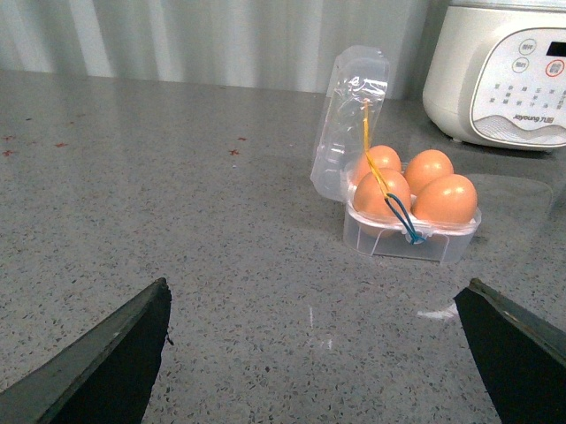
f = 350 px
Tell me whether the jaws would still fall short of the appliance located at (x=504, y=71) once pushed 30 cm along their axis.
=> yes
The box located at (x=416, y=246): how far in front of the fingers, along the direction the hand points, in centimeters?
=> 13.7 cm
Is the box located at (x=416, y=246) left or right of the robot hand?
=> right
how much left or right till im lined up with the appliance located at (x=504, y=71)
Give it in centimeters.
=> 25.2 cm right
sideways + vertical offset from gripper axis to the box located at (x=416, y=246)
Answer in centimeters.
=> 9.0 cm right, 8.0 cm down
